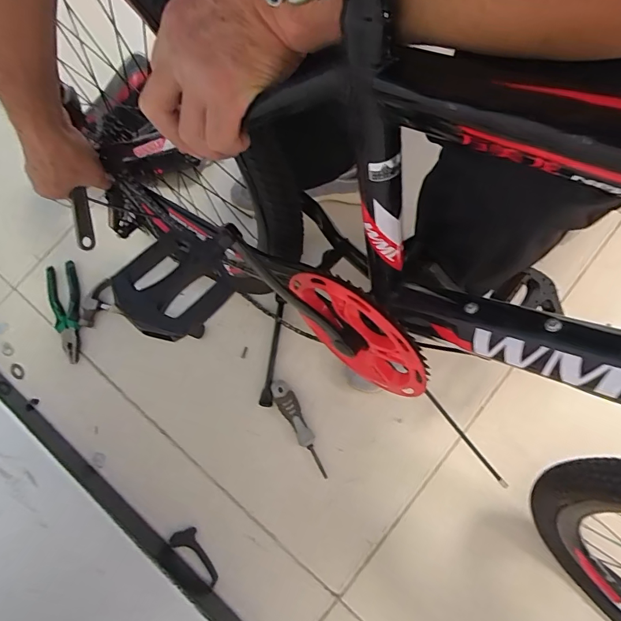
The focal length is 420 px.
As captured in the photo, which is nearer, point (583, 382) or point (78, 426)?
point (583, 382)

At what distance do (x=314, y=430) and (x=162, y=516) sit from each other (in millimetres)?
279

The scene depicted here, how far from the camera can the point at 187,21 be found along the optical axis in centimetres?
27.0

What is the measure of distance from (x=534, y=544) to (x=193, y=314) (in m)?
0.615

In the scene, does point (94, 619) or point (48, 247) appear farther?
point (48, 247)

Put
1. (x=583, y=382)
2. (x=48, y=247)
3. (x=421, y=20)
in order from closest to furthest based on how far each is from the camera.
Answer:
(x=421, y=20) < (x=583, y=382) < (x=48, y=247)

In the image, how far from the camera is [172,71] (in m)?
0.276

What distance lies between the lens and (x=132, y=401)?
727 millimetres

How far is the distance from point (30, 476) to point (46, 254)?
0.410 m

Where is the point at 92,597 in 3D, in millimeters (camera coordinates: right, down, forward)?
(-285, 375, 547)

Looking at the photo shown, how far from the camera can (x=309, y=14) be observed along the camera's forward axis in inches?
9.39

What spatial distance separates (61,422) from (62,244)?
33.0cm

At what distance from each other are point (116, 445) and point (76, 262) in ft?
1.108

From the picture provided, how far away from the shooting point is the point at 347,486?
0.670 m

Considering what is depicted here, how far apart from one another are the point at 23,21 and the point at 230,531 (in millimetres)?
672

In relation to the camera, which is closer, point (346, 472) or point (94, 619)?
point (94, 619)

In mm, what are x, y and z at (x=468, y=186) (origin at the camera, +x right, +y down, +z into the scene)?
(152, -119, 403)

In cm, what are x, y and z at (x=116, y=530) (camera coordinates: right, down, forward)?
(-28.4, 32.1, 61.1)

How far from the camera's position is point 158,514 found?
67.0 centimetres

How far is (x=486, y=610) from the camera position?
61.3 centimetres

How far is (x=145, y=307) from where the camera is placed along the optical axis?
32.4 centimetres

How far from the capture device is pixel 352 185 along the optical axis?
70.6 centimetres

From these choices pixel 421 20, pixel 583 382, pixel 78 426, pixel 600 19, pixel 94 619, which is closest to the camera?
pixel 600 19
